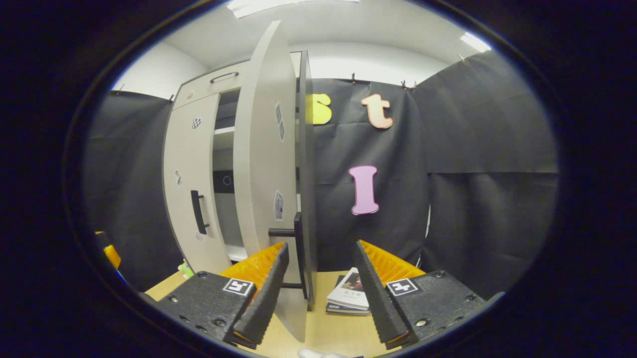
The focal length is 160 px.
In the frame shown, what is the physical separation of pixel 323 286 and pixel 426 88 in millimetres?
1473

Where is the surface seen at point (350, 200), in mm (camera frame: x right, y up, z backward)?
(171, -114, -884)

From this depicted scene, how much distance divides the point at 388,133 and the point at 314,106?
488mm

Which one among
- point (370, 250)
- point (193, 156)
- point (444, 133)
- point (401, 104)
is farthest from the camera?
point (401, 104)

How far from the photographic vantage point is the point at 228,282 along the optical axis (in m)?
0.063

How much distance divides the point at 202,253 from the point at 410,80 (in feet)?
5.674

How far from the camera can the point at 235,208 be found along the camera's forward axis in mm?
671

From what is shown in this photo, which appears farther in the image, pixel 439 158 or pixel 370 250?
pixel 439 158

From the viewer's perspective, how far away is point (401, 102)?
0.864 m

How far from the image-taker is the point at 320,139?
877 millimetres

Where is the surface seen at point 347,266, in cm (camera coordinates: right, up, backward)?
(18.2, -62.3, -90.4)

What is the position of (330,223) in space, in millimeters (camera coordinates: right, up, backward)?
(59, -260, -884)

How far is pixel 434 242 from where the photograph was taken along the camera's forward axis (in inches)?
30.99

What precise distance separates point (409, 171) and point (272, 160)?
3.035 feet

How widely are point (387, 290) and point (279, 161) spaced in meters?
0.217

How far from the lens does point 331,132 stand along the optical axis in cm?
87.8

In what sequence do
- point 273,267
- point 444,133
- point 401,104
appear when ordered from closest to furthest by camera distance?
1. point 273,267
2. point 444,133
3. point 401,104

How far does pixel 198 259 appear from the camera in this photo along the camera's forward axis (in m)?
0.392

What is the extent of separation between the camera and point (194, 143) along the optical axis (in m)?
0.358

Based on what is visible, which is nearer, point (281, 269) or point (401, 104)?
point (281, 269)

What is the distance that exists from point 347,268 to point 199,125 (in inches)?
45.07

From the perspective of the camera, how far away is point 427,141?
83.0 cm

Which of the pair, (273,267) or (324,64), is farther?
(324,64)
